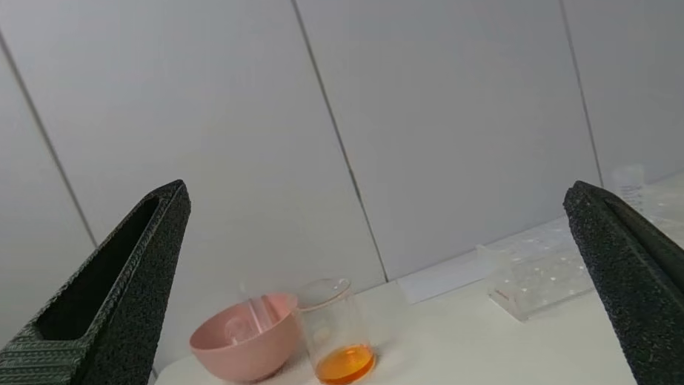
the spot at pixel x=78, y=307 observed depth - 8.1 centimeters
the spot at pixel x=115, y=95 range from camera - 68.3 centimeters
the spot at pixel x=199, y=42 depth estimate - 68.6 centimeters
